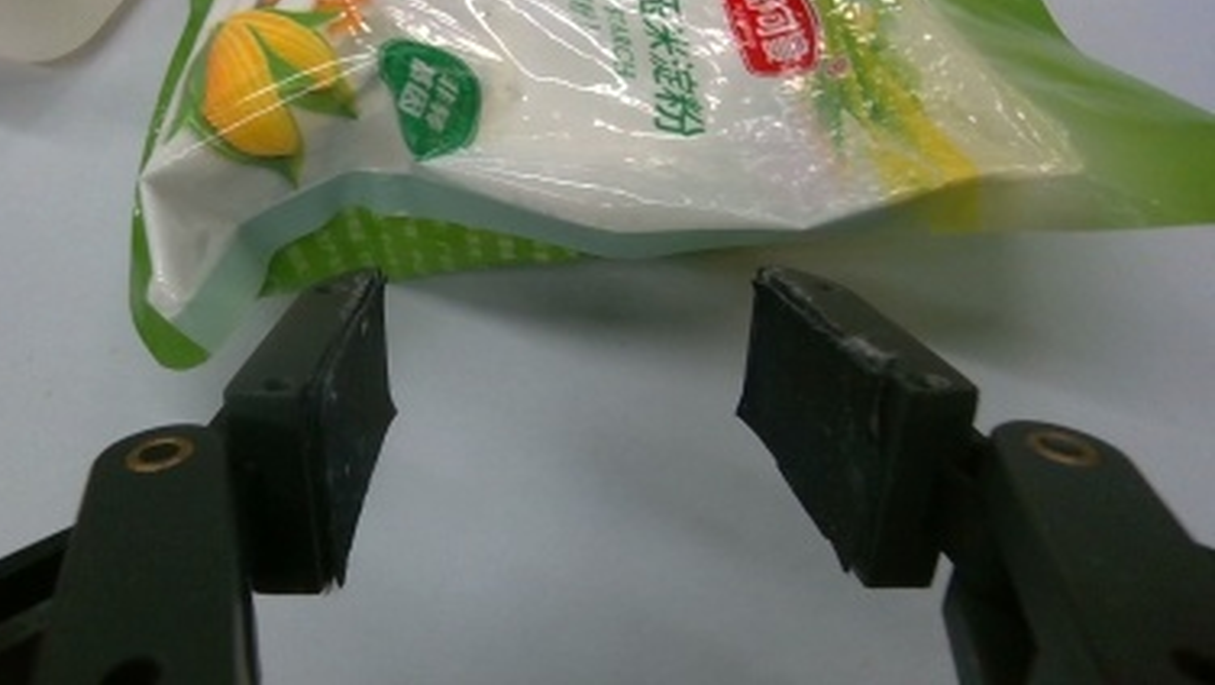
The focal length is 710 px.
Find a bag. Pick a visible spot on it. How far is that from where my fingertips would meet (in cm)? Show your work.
Where the fingertips would meet: pixel (584, 337), depth: about 11.2 cm
Bag: pixel (605, 88), depth: about 15.1 cm
Forward = object depth - fingertip depth = 15.1 - 11.2 = 3.9 cm
Right of the fingertips: about 0.8 cm
Down from the fingertips: about -5.1 cm
Straight-line distance = sqrt(forward^2 + right^2 + down^2) = sqrt(3.9^2 + 0.8^2 + (-5.1)^2) = 6.5 cm
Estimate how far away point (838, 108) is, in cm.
15.0
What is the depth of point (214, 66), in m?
0.139
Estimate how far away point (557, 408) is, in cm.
15.4
